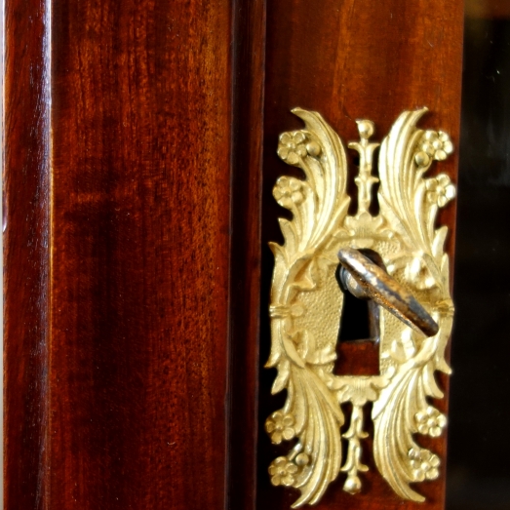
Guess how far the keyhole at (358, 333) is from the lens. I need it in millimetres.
Looks like 209 millimetres.
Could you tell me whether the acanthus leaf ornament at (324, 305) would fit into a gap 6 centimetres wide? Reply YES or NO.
YES
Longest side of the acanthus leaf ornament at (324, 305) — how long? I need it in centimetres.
I'd put the acanthus leaf ornament at (324, 305) at 7.9 centimetres.
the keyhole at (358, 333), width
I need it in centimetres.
Close to 0.9 centimetres.
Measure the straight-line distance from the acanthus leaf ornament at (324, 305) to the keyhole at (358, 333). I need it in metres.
~0.012 metres
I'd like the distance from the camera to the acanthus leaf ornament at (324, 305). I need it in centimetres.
Close to 20.2 centimetres.
